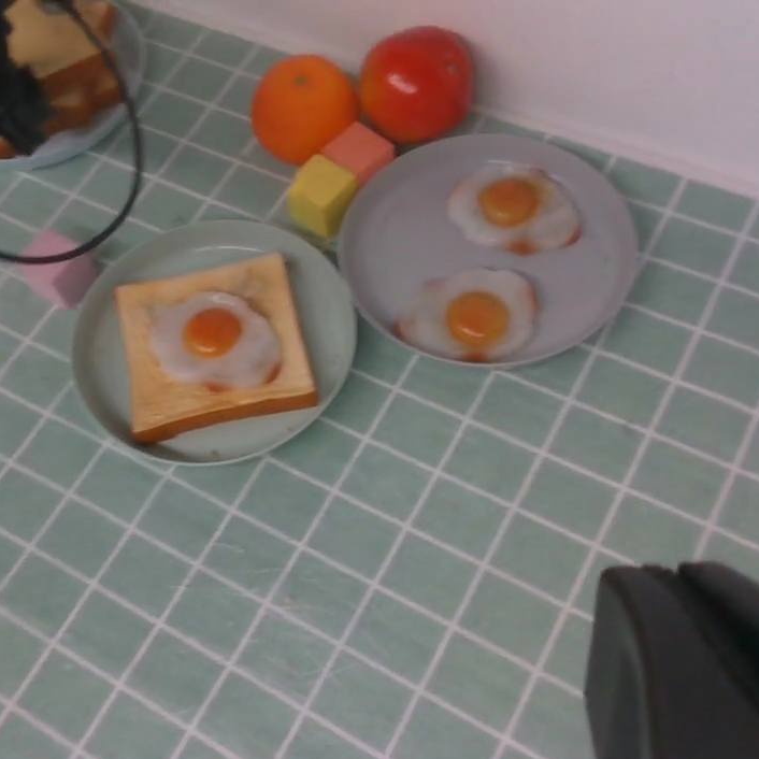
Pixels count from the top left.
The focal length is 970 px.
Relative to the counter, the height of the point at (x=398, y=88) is 6.2 centimetres.
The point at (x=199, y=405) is 1.9 centimetres above the counter.
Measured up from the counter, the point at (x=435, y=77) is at 6.5 centimetres.
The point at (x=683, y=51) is 9.4 centimetres above the counter.
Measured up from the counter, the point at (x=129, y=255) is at 2.0 centimetres.
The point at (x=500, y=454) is 0.0 centimetres above the counter.
